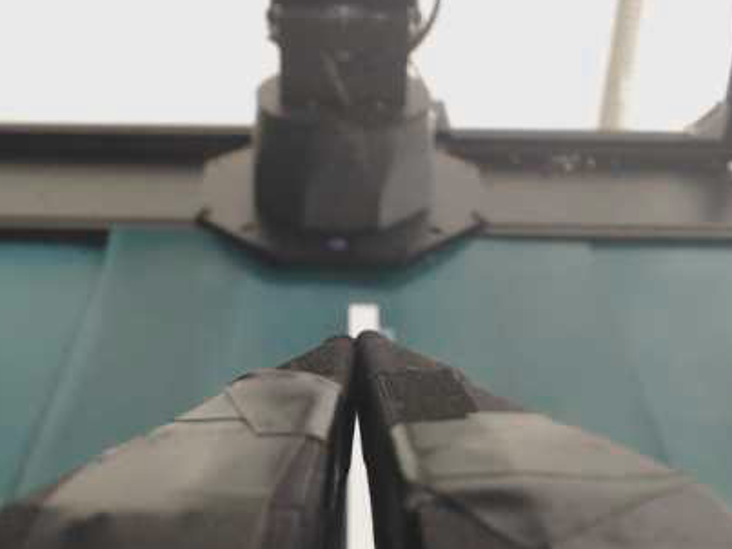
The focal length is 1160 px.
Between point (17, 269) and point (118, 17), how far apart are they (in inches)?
16.51

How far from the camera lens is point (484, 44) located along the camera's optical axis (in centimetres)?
105.2

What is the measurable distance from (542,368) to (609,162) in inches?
12.39

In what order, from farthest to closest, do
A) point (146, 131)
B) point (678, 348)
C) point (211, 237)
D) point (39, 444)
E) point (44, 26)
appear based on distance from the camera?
1. point (44, 26)
2. point (146, 131)
3. point (211, 237)
4. point (678, 348)
5. point (39, 444)

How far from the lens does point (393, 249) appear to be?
67.5cm

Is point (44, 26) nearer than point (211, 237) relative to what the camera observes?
No

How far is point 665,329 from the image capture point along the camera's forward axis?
0.629 meters

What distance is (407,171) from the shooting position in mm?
689

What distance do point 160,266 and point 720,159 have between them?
440 mm

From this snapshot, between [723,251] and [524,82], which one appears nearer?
[723,251]

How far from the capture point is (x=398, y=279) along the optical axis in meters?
0.668

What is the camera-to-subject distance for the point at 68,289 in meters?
0.658

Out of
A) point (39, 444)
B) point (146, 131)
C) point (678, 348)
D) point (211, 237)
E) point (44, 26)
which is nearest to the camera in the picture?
point (39, 444)

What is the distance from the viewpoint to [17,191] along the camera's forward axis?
776 millimetres

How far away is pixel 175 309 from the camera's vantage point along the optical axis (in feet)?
2.076

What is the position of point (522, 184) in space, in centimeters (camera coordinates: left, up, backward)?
(-10.9, 6.3, -81.1)

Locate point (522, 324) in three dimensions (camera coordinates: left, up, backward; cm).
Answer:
(-8.4, -2.7, -62.5)

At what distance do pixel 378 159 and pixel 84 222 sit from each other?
7.56 inches

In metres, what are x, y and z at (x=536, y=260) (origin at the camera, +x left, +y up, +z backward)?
(-0.102, 0.008, -0.690)

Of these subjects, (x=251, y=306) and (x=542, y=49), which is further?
(x=542, y=49)

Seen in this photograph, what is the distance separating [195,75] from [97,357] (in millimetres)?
517

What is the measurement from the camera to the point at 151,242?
0.704m

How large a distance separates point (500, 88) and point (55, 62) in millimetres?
407
